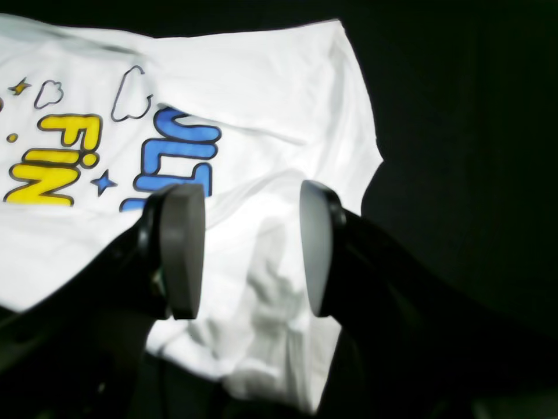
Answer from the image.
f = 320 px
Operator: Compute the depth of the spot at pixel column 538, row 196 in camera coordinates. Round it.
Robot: around 29cm
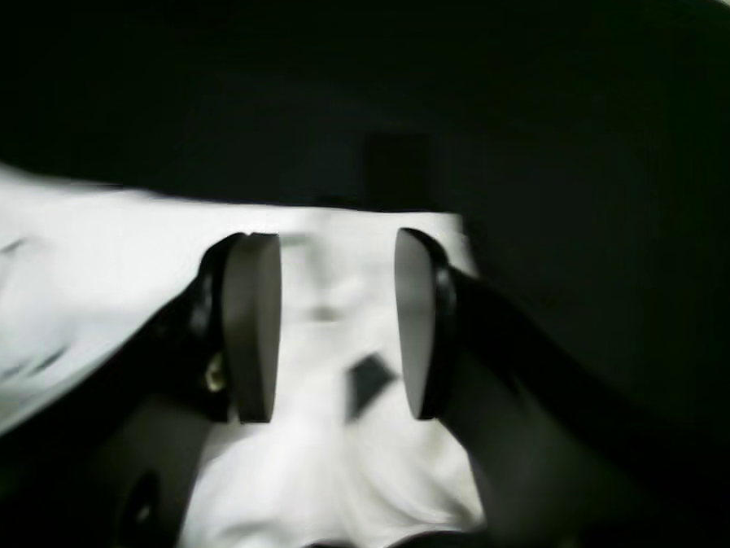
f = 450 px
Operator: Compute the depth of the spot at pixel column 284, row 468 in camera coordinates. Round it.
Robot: around 20cm
